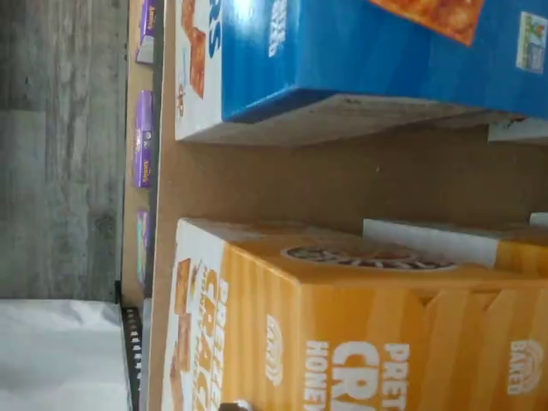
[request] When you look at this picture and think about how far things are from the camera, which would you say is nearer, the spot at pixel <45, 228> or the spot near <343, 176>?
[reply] spot near <343, 176>
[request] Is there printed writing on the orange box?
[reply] Yes, there is
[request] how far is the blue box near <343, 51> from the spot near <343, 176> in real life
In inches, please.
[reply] 9.5
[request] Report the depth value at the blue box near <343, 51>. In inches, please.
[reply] 4.4
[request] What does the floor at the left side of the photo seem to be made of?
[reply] It seems to be made of grey wood or wood-look planks.
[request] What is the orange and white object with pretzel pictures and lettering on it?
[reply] A box of pretzel crackers
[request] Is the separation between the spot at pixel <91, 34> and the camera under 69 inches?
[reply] Yes
